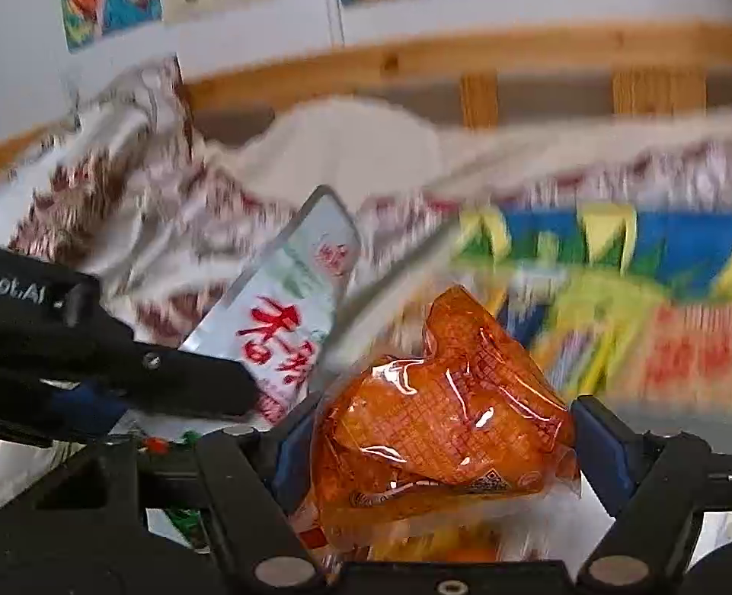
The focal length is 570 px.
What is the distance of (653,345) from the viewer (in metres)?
0.293

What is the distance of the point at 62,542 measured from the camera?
0.195 ft

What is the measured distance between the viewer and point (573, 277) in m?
0.433

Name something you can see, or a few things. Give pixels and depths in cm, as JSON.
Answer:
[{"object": "orange snack packet", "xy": [447, 415], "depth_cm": 13.3}, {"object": "wooden rail", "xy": [523, 49], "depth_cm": 61.8}]

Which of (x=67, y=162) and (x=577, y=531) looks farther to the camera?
(x=67, y=162)

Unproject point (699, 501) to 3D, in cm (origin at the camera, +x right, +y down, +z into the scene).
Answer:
(4.6, 3.0, 6.6)

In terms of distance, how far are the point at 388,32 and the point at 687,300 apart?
1.818 feet

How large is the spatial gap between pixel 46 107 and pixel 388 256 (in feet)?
2.856

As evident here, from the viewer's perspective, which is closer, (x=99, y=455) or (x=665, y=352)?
(x=99, y=455)

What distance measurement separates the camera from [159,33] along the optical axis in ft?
2.704

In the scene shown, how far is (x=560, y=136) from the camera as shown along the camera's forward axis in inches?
22.90

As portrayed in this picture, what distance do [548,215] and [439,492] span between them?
413 mm

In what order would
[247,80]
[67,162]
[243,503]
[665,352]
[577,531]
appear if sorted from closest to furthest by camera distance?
[243,503], [577,531], [665,352], [67,162], [247,80]

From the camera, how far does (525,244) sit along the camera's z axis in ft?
1.614

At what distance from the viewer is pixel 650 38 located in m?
0.557

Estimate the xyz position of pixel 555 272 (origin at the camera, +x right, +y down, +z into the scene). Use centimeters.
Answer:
(15.3, -2.0, 44.4)

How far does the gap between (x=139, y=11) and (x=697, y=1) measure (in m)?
0.850

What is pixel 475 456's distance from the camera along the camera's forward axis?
127 mm
